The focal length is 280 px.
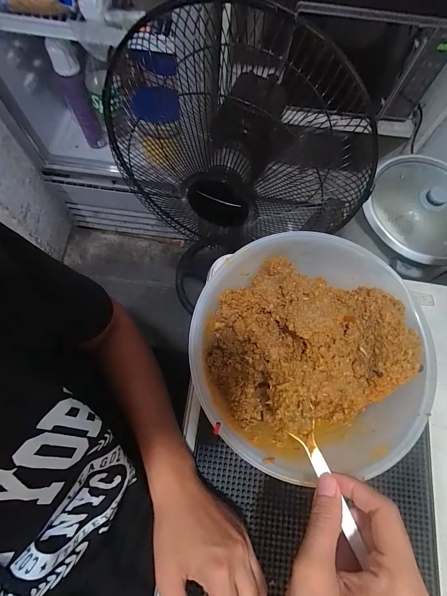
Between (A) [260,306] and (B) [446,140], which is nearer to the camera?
(A) [260,306]

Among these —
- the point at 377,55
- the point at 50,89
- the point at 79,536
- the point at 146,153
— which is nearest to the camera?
the point at 79,536

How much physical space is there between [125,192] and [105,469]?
0.895 meters

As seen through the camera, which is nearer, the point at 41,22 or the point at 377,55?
the point at 41,22

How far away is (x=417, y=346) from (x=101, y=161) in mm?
997

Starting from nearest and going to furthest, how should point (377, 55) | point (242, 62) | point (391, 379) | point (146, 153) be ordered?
1. point (391, 379)
2. point (242, 62)
3. point (146, 153)
4. point (377, 55)

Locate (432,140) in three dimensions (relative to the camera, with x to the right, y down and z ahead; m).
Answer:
(0.650, -0.491, 0.877)

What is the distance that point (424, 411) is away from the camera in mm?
265

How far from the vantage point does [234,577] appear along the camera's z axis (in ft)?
0.770

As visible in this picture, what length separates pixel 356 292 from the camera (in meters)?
0.326

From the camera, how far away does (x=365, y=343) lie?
0.312 m

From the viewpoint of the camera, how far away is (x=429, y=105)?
844mm

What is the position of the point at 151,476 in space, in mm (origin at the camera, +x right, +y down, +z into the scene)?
(-76, 188, 296)

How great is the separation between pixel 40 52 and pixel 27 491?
3.605 feet

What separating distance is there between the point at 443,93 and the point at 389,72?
1.495 feet

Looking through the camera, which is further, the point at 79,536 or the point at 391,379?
the point at 79,536

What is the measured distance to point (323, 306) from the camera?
0.304m

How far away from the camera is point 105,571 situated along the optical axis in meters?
0.448

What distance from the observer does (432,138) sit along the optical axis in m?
0.873

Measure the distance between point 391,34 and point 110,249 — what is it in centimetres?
128.4

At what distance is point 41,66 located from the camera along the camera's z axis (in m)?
0.838

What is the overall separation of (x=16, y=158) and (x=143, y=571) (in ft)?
3.519

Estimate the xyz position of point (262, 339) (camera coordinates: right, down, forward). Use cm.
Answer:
(4.4, 4.6, 31.2)
